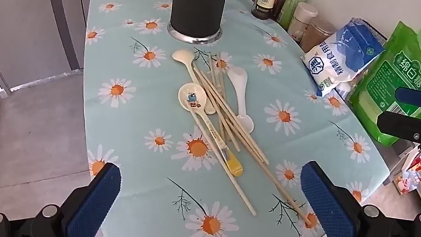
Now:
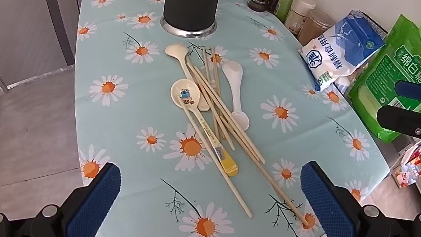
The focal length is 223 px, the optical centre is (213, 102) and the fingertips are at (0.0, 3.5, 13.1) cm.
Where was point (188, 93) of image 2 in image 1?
[195, 97]
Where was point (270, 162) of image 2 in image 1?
[273, 163]
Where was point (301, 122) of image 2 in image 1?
[303, 126]
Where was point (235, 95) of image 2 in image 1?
[240, 99]
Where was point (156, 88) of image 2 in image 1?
[164, 91]
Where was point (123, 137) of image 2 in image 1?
[130, 138]
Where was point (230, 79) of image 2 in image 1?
[235, 83]
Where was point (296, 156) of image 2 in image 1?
[299, 157]
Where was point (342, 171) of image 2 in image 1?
[343, 172]
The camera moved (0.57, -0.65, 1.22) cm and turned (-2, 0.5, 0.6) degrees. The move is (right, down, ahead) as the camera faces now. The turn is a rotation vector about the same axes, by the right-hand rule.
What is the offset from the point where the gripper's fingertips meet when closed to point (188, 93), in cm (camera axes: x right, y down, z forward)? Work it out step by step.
Same point in image 1: (195, 97)
Lens distortion: small
Without the rotation = (195, 97) rotated by (2, -0.5, -0.6) degrees = (193, 89)
Parallax in x = 193 - 188 = 5 px, too small to triangulate
Depth ≈ 33.2 cm
Right of the camera = (x - centre x) · depth / focal length = (188 - 213) · 33.2 / 223 = -3.7 cm
Down from the camera = (y - centre y) · depth / focal length = (93 - 102) · 33.2 / 223 = -1.3 cm
From the fingertips = (right, down, depth) - fingertips = (-3.7, -1.3, 33.2) - (0.0, 3.5, 13.1) = (-3.7, -4.8, 20.1) cm
Between the fingers? no
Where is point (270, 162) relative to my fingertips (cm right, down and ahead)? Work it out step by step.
Same point in image 1: (273, 163)
Lens distortion: small
Without the rotation = (273, 163) rotated by (2, -0.5, -0.6) degrees = (271, 154)
Parallax in y = 154 - 162 = -8 px, too small to triangulate
Depth ≈ 28.9 cm
Right of the camera ≈ 7.8 cm
Down from the camera ≈ 8.2 cm
From the fingertips = (right, down, depth) - fingertips = (7.8, 8.2, 28.9) - (0.0, 3.5, 13.1) = (7.8, 4.7, 15.8) cm
Between the fingers? no
